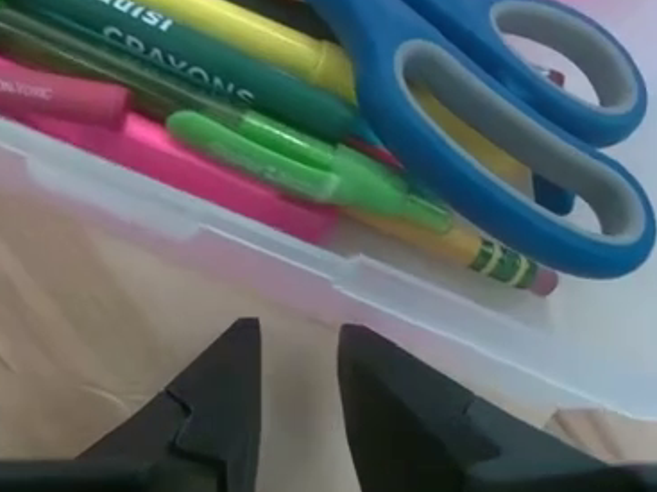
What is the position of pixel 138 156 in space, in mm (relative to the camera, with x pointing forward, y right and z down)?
(108, -36, -17)

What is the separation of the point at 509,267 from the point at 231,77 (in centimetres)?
6.9

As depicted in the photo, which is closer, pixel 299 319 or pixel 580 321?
pixel 299 319

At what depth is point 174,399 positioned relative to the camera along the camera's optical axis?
0.071m

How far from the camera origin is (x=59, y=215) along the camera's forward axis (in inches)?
4.48

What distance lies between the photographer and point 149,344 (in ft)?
0.369

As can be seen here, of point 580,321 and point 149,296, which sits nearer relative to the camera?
point 149,296

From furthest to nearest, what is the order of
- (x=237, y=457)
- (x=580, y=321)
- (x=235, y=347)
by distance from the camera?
1. (x=580, y=321)
2. (x=235, y=347)
3. (x=237, y=457)

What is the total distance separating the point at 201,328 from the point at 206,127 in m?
0.040

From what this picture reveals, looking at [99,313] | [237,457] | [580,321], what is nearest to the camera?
[237,457]

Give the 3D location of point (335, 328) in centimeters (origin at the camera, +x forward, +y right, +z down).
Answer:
(12.9, 0.1, 1.8)

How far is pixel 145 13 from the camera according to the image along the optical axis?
0.104m

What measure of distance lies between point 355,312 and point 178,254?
38 mm

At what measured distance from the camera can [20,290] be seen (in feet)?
0.348

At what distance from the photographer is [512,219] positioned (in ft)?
0.339

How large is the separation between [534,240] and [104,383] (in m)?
0.082

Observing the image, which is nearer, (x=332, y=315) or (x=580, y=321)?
(x=332, y=315)

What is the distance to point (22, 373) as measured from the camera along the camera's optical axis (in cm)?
10.1

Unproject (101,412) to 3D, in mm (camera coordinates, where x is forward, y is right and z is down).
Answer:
(105, -43, 31)

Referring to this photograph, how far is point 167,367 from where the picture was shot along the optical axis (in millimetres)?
112

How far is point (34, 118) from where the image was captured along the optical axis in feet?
0.336

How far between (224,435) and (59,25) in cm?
8.4
